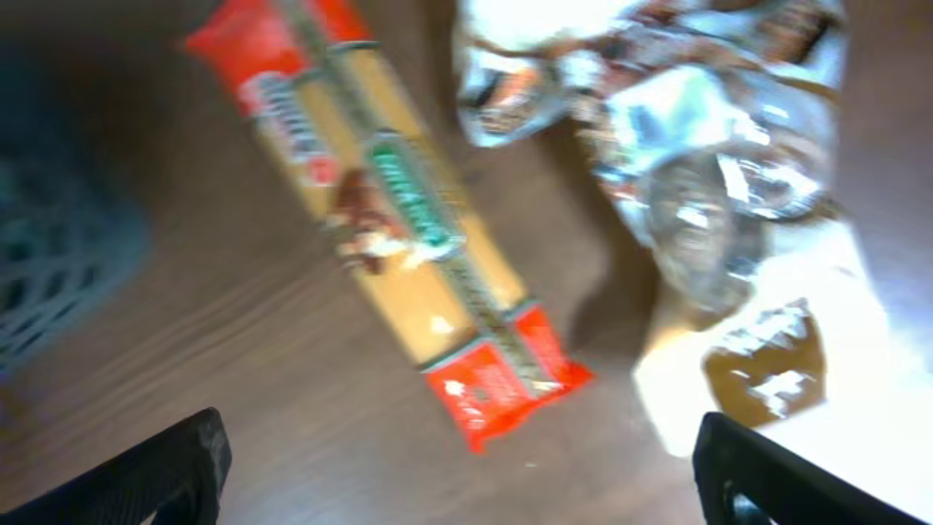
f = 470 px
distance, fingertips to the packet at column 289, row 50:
25.5cm.
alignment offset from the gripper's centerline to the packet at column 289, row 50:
Left 10.1cm, up 6.9cm.
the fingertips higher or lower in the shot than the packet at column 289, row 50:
Lower.
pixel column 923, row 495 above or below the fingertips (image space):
Below.
